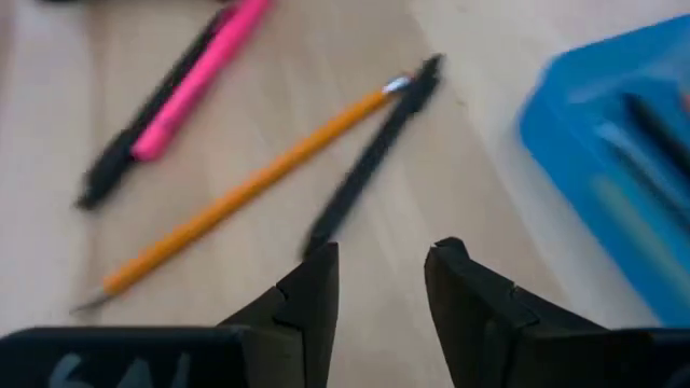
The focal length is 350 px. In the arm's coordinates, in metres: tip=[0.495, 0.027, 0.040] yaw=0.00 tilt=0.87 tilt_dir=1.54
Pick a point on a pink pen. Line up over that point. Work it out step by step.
Pink pen: pixel (235, 30)
Going straight down, the gripper lands at: (367, 290)
Gap right in the picture: about -0.074 m
Gap up in the picture: about 0.143 m
Picture right, in the arm's axes = (cos(yaw), sin(yaw)) = (cos(0.00), sin(0.00)) = (1.000, 0.000)
Picture up, in the arm's axes = (-sin(yaw), cos(yaw)) = (0.000, 1.000)
Move = gap right * picture right + gap up * picture up = -0.074 * (1.000, 0.000) + 0.143 * (0.000, 1.000) = (-0.074, 0.143) m
Target = tip + move = (0.495, 0.027) + (-0.074, 0.143) = (0.421, 0.170) m
Length of the move = sqrt((-0.074)^2 + 0.143^2) = 0.161 m
Already lined up (within 0.02 m)? 0.161 >= 0.02, so no
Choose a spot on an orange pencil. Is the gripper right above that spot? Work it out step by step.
Orange pencil: pixel (159, 252)
Going straight down, the gripper lands at: (367, 290)
Gap right in the picture: about -0.087 m
Gap up in the picture: about 0.013 m
Picture right, in the arm's axes = (cos(yaw), sin(yaw)) = (cos(0.00), sin(0.00)) = (1.000, 0.000)
Picture up, in the arm's axes = (-sin(yaw), cos(yaw)) = (0.000, 1.000)
Move = gap right * picture right + gap up * picture up = -0.087 * (1.000, 0.000) + 0.013 * (0.000, 1.000) = (-0.087, 0.013) m
Target = tip + move = (0.495, 0.027) + (-0.087, 0.013) = (0.408, 0.040) m
Length of the move = sqrt((-0.087)^2 + 0.013^2) = 0.088 m
Lined up (within 0.02 m)? 0.088 >= 0.02, so no
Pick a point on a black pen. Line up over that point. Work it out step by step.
Black pen: pixel (421, 89)
Going straight down, the gripper lands at: (367, 290)
Gap right in the picture: about 0.032 m
Gap up in the picture: about 0.111 m
Picture right, in the arm's axes = (cos(yaw), sin(yaw)) = (cos(0.00), sin(0.00)) = (1.000, 0.000)
Picture up, in the arm's axes = (-sin(yaw), cos(yaw)) = (0.000, 1.000)
Move = gap right * picture right + gap up * picture up = 0.032 * (1.000, 0.000) + 0.111 * (0.000, 1.000) = (0.032, 0.111) m
Target = tip + move = (0.495, 0.027) + (0.032, 0.111) = (0.527, 0.138) m
Length of the move = sqrt(0.032^2 + 0.111^2) = 0.116 m
Already lined up (within 0.02 m)? 0.116 >= 0.02, so no
